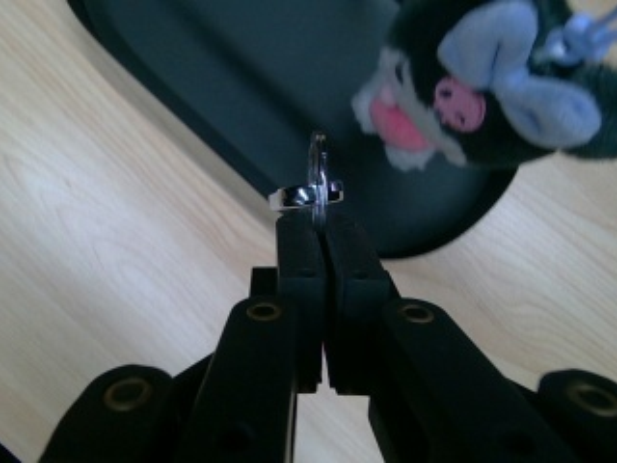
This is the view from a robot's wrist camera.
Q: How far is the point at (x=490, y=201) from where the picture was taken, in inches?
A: 10.4 in
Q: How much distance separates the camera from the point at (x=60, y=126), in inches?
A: 9.8 in
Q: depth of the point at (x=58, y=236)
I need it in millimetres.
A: 250 mm
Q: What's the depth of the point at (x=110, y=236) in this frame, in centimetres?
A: 25.2 cm
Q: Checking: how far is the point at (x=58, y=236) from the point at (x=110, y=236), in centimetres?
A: 3.3 cm
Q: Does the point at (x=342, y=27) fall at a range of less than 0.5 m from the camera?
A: Yes
